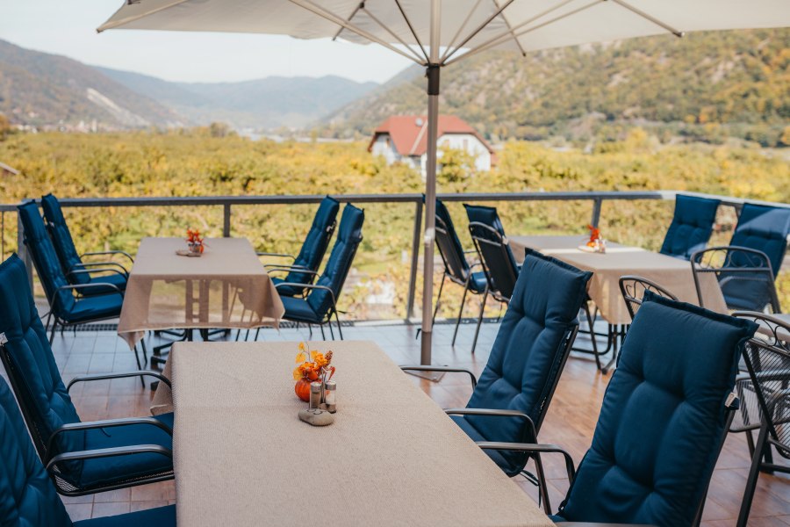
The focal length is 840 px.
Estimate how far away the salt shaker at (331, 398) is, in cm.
244.5
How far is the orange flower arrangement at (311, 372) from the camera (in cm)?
253.7
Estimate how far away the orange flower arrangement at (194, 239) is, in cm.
528.5
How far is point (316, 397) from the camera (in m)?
2.424
